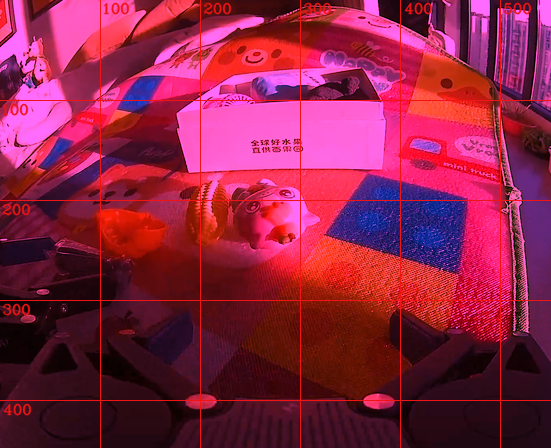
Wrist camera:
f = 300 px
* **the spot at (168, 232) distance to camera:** 0.23 m
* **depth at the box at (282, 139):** 0.27 m
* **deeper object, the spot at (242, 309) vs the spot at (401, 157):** The spot at (401, 157)
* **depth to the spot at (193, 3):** 0.97 m
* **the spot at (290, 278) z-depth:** 0.18 m
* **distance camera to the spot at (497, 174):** 0.25 m
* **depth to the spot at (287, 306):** 0.17 m
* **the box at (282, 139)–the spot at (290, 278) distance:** 0.14 m
